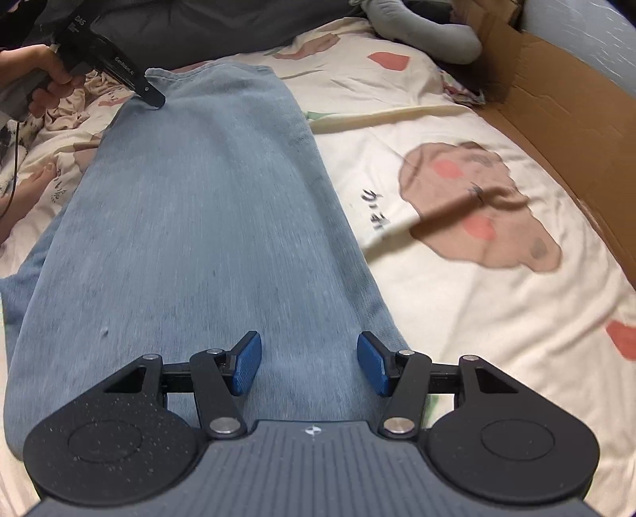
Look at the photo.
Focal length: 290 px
| the spot at (445, 206) camera distance | 25.0 cm |
| which nearer the spot at (422, 156) vs the spot at (559, 308) | the spot at (559, 308) |
| depth at the spot at (181, 465) | 3.9 cm |
| estimated depth of the spot at (515, 327) | 19.1 cm |
